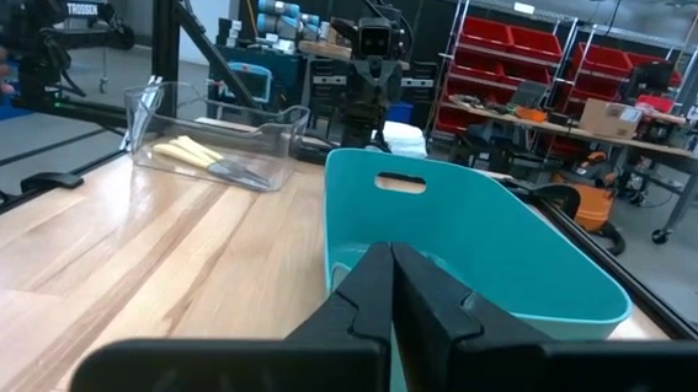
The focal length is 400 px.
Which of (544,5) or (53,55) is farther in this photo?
(544,5)

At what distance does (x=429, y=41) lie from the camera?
3.642 metres

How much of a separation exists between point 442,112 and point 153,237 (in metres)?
3.347

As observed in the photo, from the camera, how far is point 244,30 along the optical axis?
101.15 inches

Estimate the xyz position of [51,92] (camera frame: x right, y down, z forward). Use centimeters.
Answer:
(-55.3, -19.2, 72.6)

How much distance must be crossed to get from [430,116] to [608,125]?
1.363 m

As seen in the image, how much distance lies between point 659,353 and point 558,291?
1.004 feet

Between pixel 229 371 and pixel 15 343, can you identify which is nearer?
pixel 229 371

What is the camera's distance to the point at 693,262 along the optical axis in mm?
2713

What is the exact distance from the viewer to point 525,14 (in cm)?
361.6

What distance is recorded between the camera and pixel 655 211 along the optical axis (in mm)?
3618

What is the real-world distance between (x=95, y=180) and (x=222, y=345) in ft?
1.860

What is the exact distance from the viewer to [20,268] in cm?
33.0

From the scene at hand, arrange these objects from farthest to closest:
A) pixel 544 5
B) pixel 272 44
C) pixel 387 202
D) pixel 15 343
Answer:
pixel 544 5
pixel 272 44
pixel 387 202
pixel 15 343

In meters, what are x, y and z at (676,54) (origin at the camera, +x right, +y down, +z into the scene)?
(3.110, -1.345, 3.690)

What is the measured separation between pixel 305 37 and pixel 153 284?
92.16 inches

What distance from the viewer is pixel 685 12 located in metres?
3.835

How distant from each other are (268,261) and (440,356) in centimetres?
36.2

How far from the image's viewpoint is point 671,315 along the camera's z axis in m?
0.429

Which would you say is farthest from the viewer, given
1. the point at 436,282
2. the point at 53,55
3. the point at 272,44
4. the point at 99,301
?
the point at 272,44

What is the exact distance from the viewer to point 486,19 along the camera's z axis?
12.027 ft

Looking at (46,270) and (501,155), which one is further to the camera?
(501,155)

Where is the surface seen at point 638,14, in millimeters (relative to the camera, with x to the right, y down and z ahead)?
(2883, -1816, 3865)
